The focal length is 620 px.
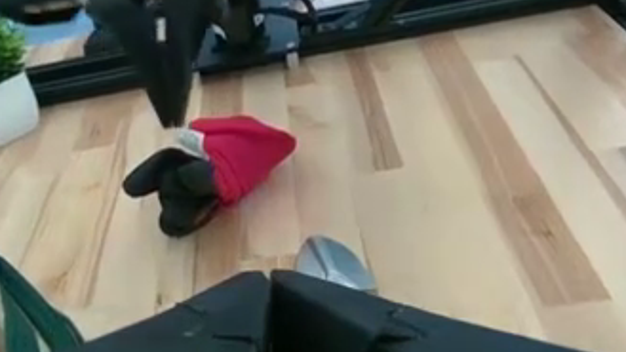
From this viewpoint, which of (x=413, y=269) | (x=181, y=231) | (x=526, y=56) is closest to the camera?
(x=413, y=269)

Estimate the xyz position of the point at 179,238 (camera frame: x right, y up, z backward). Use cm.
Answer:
(-10.6, -5.0, -47.7)

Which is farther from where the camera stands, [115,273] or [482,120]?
[482,120]

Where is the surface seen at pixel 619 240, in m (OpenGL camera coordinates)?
(0.191, -0.042, -0.425)

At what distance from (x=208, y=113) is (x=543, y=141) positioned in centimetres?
30.3

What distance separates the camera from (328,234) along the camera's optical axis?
0.461 meters

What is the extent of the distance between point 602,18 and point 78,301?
1.825 feet

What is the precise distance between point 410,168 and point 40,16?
30.0cm

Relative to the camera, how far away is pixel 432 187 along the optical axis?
488mm

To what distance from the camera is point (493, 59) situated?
62.1 cm

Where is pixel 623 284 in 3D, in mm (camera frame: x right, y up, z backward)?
(182, -65, -398)

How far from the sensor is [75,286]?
1.469 feet

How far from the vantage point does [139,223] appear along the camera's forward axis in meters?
0.496

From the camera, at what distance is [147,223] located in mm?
494

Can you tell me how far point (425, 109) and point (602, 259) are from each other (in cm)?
20.8

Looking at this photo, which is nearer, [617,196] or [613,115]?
[617,196]

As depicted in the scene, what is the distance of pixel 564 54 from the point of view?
60.9cm

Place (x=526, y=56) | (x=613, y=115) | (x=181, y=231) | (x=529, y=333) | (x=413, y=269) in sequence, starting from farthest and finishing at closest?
(x=526, y=56) → (x=613, y=115) → (x=181, y=231) → (x=413, y=269) → (x=529, y=333)

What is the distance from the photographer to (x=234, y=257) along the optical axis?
1.486ft

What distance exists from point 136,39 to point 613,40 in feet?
1.541

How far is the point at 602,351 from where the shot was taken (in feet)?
1.193

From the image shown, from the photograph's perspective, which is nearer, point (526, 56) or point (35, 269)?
point (35, 269)

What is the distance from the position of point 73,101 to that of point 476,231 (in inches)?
18.40
